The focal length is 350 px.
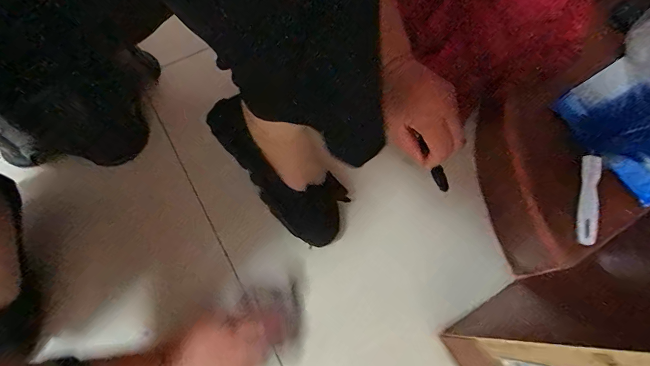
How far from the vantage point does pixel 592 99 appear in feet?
1.412

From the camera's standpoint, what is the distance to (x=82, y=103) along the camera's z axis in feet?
1.588

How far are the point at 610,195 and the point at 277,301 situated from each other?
16.95 inches

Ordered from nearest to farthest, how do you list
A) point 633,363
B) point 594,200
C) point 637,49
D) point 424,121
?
1. point 633,363
2. point 424,121
3. point 594,200
4. point 637,49

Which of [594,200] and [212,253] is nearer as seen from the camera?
[594,200]

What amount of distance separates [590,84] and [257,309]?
0.503 meters

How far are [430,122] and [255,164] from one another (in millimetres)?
240

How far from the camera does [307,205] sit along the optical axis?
47.9 cm

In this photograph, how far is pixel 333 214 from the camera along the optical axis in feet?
1.595

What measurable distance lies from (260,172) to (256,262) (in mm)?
125

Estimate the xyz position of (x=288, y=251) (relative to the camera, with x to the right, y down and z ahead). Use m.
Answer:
(-0.051, 0.097, 0.499)

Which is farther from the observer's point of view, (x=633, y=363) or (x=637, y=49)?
(x=637, y=49)

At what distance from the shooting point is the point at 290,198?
1.567ft

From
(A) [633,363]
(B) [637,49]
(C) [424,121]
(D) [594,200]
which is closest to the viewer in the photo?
(A) [633,363]

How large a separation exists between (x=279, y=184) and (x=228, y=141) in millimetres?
89

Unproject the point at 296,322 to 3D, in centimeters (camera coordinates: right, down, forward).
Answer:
(-3.7, 18.2, 46.0)

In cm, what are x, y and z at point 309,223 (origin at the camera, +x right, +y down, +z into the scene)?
(-2.1, 5.4, 47.7)

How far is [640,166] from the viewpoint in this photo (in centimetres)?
40.1

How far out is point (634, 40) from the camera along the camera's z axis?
1.445 feet

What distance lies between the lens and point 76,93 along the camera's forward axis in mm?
477

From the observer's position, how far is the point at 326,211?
19.07 inches

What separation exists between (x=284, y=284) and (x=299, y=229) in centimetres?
7.8

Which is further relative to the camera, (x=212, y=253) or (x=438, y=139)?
(x=212, y=253)
